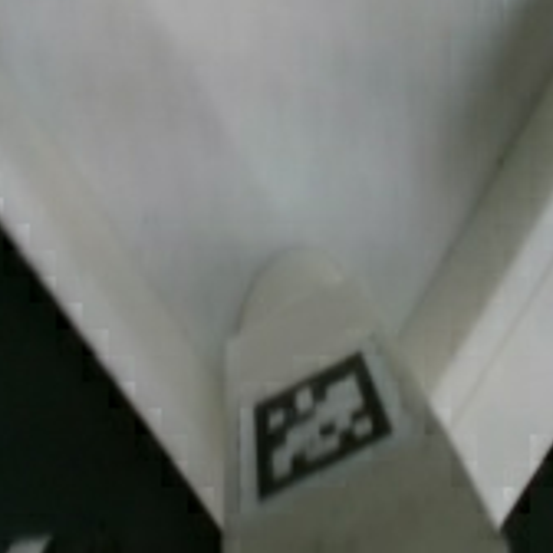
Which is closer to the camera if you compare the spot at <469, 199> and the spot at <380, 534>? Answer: The spot at <380, 534>
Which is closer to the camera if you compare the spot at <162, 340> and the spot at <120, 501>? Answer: The spot at <162, 340>
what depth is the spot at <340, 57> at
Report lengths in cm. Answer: 13.2 cm
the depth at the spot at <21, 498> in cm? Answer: 14.4 cm
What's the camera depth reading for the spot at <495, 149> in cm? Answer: 13.8 cm
